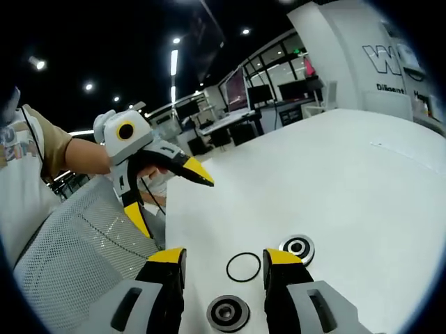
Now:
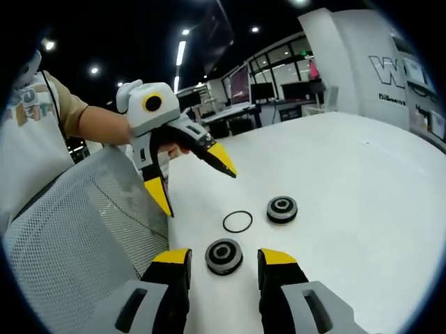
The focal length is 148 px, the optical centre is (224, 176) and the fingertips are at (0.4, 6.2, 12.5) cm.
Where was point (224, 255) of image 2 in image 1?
[227, 316]
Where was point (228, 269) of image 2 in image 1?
[234, 329]
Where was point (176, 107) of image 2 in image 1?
[148, 131]
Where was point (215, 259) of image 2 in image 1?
[218, 321]
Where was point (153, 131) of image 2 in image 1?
[130, 158]
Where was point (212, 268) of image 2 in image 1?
[216, 327]
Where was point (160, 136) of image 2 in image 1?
[138, 161]
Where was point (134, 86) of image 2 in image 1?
[108, 117]
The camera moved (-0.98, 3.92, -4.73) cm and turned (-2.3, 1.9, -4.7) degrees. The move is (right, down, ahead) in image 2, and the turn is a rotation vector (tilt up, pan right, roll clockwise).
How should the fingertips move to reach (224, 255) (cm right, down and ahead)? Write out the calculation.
In image 1: (227, 316)
Lens distortion: too large to triangulate
Depth by eye ~ 14.0 cm
Right of the camera ~ -0.1 cm
Down from the camera ~ 8.3 cm
From the fingertips = (right, down, depth) - fingertips = (-0.1, 8.3, 14.0) - (0.4, 6.2, 12.5) = (-0.5, 2.1, 1.5) cm
Between the fingers? no
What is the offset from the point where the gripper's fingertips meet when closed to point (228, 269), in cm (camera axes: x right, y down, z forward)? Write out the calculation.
In image 1: (234, 329)
Lens distortion: too large to triangulate
Depth by eye ~ 13.0 cm
Right of the camera ~ 0.4 cm
Down from the camera ~ 9.5 cm
From the fingertips = (right, down, depth) - fingertips = (0.4, 9.5, 13.0) - (0.4, 6.2, 12.5) = (0.0, 3.3, 0.5) cm
Between the fingers? no
